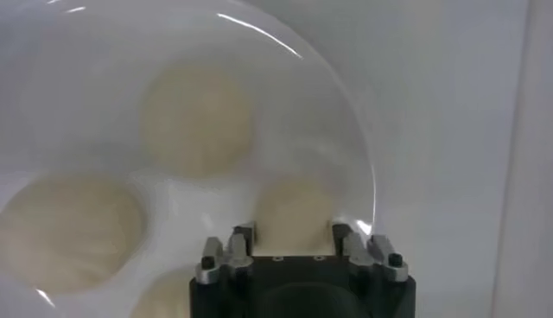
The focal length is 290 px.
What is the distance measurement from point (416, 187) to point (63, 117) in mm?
313

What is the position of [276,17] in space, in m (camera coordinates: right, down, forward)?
(-0.002, -0.114, 0.225)

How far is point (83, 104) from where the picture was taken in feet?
0.743

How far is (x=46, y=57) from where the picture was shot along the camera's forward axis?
0.706ft

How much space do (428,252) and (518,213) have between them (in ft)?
0.376

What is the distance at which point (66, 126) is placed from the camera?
0.742 feet

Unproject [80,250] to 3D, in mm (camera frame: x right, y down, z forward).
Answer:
(-159, 70, 227)

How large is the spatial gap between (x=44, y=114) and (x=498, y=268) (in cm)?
46.3

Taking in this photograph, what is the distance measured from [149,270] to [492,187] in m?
0.348

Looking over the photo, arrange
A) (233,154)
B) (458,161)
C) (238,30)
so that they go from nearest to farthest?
(238,30) → (233,154) → (458,161)

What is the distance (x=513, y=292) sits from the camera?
0.307 meters

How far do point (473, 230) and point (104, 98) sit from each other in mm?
374

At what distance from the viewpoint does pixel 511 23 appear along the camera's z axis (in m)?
0.286

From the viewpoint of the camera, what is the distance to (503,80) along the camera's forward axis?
29.0 centimetres

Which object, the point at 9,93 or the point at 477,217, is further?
the point at 477,217

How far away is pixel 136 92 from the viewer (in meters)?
0.232

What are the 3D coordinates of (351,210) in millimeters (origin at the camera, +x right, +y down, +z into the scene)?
(67, 45, 268)

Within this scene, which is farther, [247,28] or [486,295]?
[486,295]

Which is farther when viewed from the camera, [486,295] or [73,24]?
[486,295]

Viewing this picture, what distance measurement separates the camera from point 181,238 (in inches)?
9.65

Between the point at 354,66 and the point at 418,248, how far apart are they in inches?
7.34

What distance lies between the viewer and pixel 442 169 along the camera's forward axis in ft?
0.924

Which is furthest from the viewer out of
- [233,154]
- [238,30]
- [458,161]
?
[458,161]
